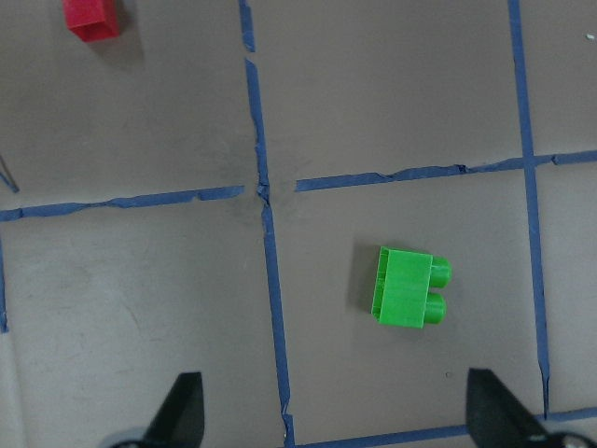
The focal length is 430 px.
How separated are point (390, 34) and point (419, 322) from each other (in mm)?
250

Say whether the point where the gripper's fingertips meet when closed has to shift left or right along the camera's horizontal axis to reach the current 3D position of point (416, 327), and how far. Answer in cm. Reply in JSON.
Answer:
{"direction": "right", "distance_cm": 8.5}

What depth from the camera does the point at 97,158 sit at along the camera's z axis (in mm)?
378

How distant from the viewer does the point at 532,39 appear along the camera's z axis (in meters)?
0.384

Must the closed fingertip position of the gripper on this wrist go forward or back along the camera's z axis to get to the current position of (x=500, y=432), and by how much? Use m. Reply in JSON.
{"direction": "back", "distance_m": 0.040}

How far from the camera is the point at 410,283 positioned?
1.178 feet

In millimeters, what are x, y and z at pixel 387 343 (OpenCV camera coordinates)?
(79, 108, 395)

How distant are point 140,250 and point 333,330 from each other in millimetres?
187

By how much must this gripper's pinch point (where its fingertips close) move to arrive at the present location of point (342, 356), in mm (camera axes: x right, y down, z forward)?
(27, 62, 234)

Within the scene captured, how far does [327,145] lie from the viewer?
383 millimetres

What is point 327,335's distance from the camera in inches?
15.47

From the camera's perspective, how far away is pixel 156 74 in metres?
0.375

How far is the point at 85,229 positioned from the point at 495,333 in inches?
14.98

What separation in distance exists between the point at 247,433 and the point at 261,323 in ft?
0.338

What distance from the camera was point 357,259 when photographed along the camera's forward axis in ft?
1.278

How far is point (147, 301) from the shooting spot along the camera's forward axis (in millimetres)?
386

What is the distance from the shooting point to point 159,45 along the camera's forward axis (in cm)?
37.4

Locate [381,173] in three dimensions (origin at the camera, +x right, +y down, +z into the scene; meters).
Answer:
(0.072, -0.045, 0.386)

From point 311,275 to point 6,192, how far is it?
27.6 centimetres

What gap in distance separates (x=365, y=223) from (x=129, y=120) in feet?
0.740

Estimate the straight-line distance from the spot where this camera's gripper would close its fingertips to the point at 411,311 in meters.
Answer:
0.216

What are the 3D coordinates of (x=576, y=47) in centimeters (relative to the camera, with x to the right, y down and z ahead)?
(24.8, -15.9, 38.6)
